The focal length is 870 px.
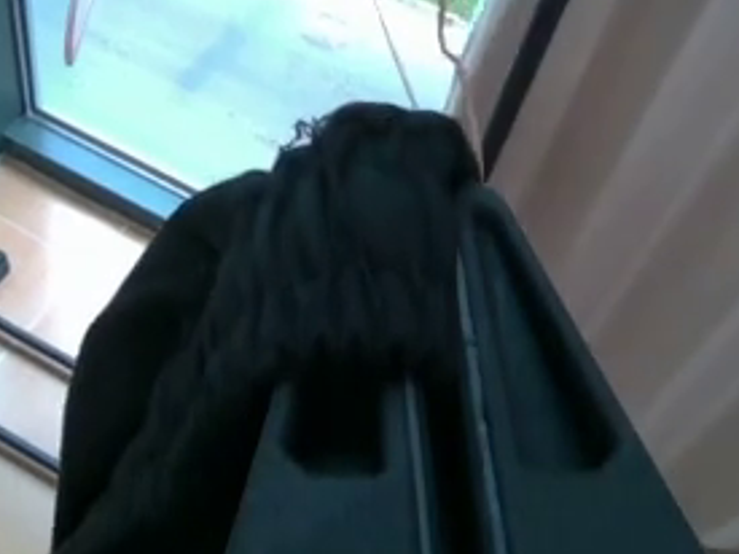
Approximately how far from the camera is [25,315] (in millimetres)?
1456

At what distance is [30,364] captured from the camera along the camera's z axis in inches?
55.56

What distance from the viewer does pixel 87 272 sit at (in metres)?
1.52

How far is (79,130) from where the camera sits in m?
1.70

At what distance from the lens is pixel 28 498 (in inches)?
50.68

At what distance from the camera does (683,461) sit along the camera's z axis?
3.648 ft

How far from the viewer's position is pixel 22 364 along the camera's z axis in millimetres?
1409
